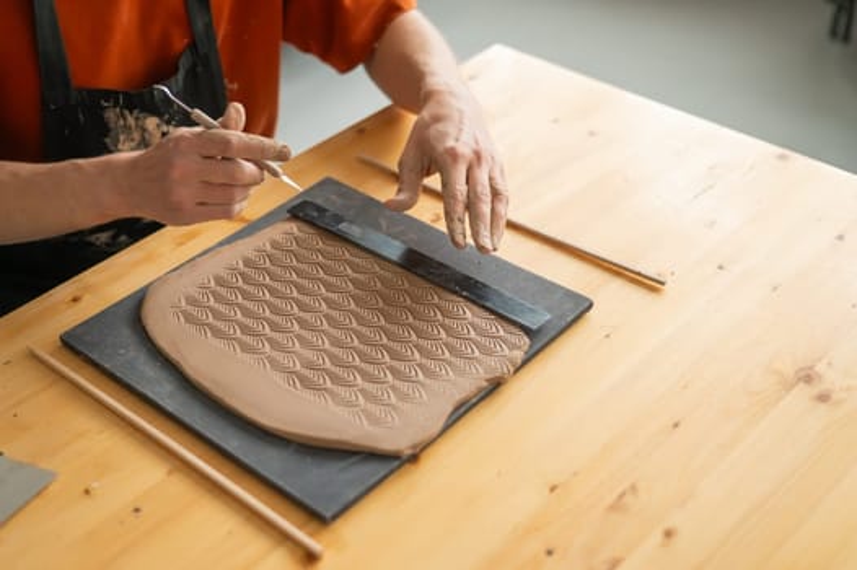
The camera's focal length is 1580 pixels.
Q: Is the wooden dowel rod at (553, 240) less than 3 metres away from where the picture was taken? Write 1 for yes and 0 for no.
A: 1
Q: Pixel (452, 297) to the wooden dowel rod at (553, 240), how far? Report lengths in meters. Digits only.
A: 0.17
Q: At what distance from the camera does the black slate board appear? Report lengths in meters. Digits only.
A: 1.44
Q: Not the pixel distance, the real one: how far is the metal scraper tool at (422, 266) from the black slate board at (266, 448)? Report lengths in meters. Digits only.
A: 0.30
Q: What's the depth of the metal scraper tool at (422, 266) in this frame? Report lengths in meters. Digits only.
A: 1.64
Q: What's the 3D distance the rolled clay slab at (328, 339) to pixel (272, 363)? Report lengths in meters. Digits only.
A: 0.06
Q: Pixel (258, 103) is it farther from camera than pixel (127, 194)? Write 1 for yes and 0 for no.
A: 1
Q: what is distance of the rolled clay slab to the camera
Report lengths in meters. Digits only.
A: 1.53
